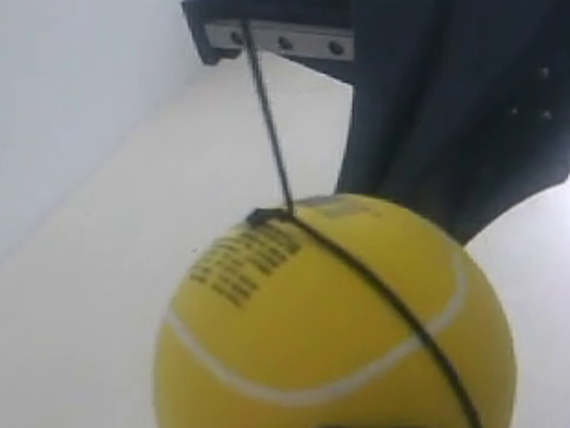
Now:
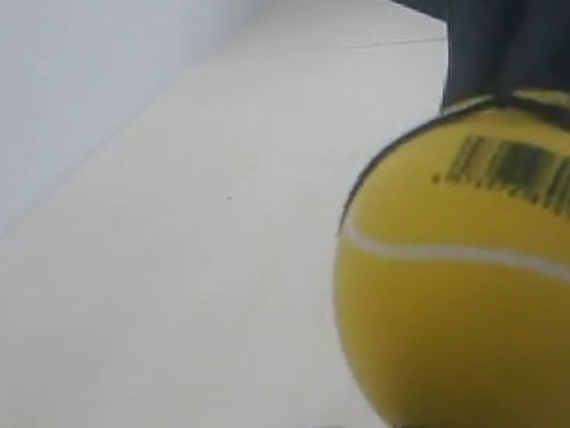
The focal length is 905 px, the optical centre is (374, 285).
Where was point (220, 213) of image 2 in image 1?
[180, 278]
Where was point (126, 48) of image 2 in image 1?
[78, 116]
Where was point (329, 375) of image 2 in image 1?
out of view
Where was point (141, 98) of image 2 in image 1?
[96, 165]
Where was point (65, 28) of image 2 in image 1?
[13, 100]
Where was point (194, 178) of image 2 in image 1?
[153, 243]
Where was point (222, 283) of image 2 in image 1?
hidden
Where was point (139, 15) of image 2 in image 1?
[89, 82]
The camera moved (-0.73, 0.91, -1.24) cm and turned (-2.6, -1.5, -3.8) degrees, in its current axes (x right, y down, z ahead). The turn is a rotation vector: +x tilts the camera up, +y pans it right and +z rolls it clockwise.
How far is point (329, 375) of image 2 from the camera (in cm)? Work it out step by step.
Match in image 1: out of view, so can't triangulate
Depth by eye ≈ 47.4 cm
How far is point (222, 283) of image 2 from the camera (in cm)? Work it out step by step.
Match in image 1: hidden, so can't triangulate
Depth by eye ≈ 56.7 cm
